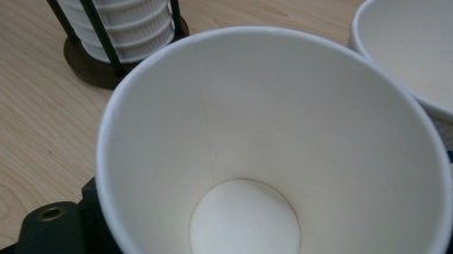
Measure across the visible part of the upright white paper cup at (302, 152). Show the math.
Actual size ≈ 8.3 cm
Endpoints: (97, 152), (445, 152)
Size in the image = 445 - 97 = 348 px
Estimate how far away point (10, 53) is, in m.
0.23
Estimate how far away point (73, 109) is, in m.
0.20
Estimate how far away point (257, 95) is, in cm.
9.4
